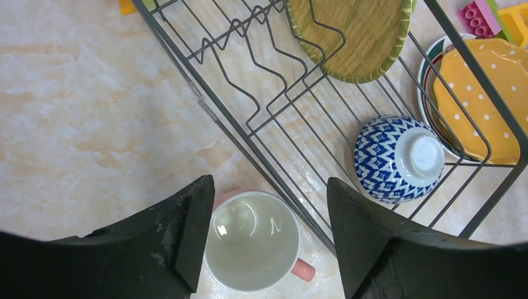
If we want the gripper farther from the dish rack at 292,114, do we nudge it right or left? left
quick depth q: does the straw-coloured plate at 373,22 need to go farther from the cam or closer to the cam to get to the dish rack at 292,114? farther
The straw-coloured plate at 373,22 stays where it is. Does the dish rack at 292,114 need to be moved left or right to reach it? right
I need the straw-coloured plate at 373,22 at the pink mug at 253,238. Do I move it left or right in the picture? left
Toward the pink mug at 253,238 in the image: is the straw-coloured plate at 373,22 moved up or down? down
Up or down: where is the dish rack at 292,114 in the image relative to the pink mug at 253,238? up
